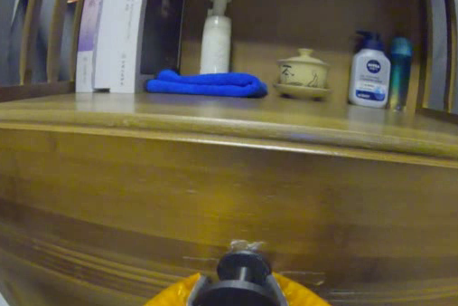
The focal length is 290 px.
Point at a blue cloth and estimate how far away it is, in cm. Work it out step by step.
Location: (238, 85)
Edges: (150, 80), (266, 86)
Size in pixels = √((266 - 150)² + (86 - 80)²) = 116 px
Actual size ≈ 14.1 cm
Distance from the camera = focal length × actual size / size in pixels = 290 × 14.1 / 116 = 35.2 cm
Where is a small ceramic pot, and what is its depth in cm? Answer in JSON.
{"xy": [303, 71], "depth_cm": 37.1}
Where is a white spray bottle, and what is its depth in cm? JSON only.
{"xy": [219, 26], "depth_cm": 39.1}
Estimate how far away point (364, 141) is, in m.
0.129
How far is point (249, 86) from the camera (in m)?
0.329
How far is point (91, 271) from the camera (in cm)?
15.5
